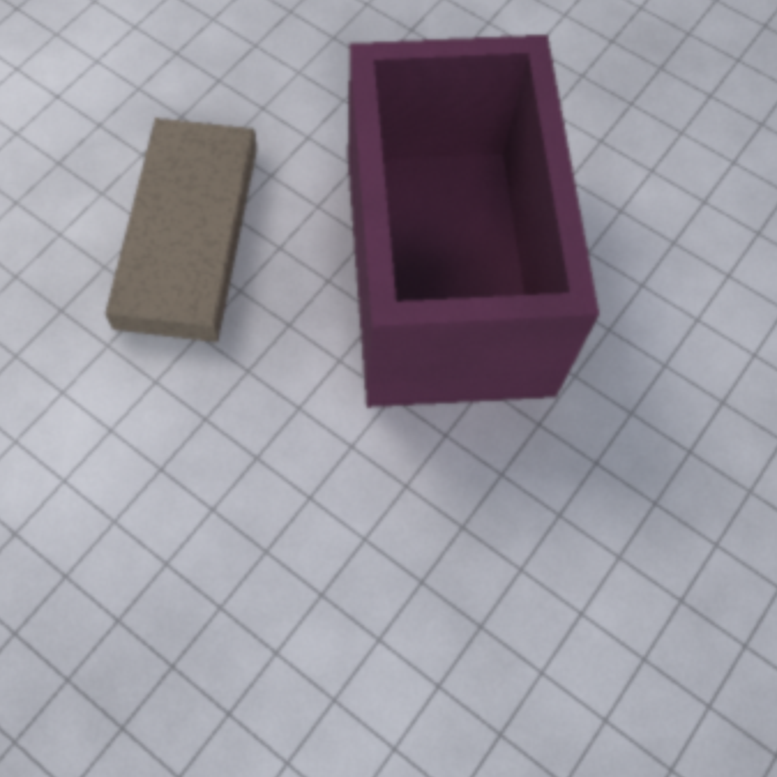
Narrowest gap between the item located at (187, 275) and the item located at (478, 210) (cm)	3
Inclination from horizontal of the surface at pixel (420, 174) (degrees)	0
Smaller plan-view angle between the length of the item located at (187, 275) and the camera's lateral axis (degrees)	84
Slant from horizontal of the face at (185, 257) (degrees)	0
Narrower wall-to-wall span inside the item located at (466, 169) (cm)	4
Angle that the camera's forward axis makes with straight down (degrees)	23
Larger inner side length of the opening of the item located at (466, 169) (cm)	8
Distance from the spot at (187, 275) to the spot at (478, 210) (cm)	9
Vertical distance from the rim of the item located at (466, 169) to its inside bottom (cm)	5
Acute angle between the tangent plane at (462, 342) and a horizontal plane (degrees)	90
